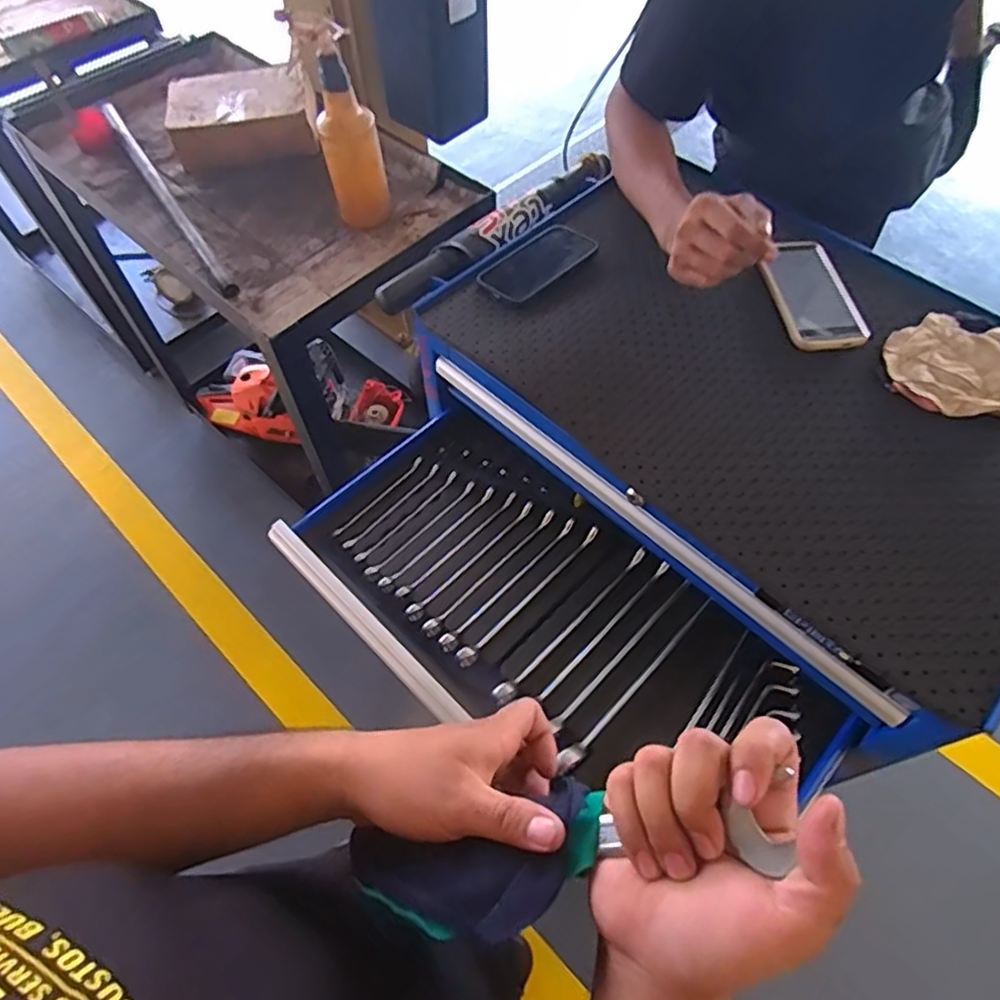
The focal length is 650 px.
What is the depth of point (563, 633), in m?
0.71
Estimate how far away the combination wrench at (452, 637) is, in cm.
74.5
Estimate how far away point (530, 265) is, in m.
0.78
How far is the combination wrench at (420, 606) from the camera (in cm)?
76.5
